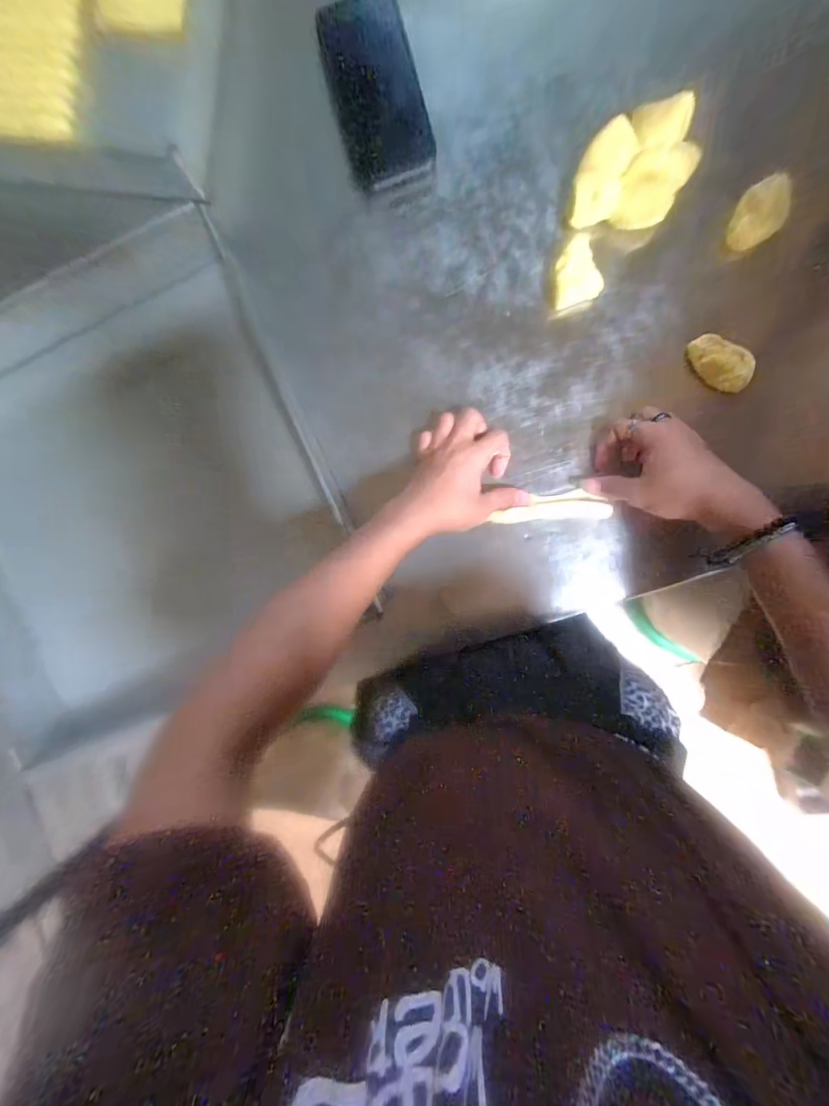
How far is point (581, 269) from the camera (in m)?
0.377
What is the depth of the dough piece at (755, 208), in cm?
36.9
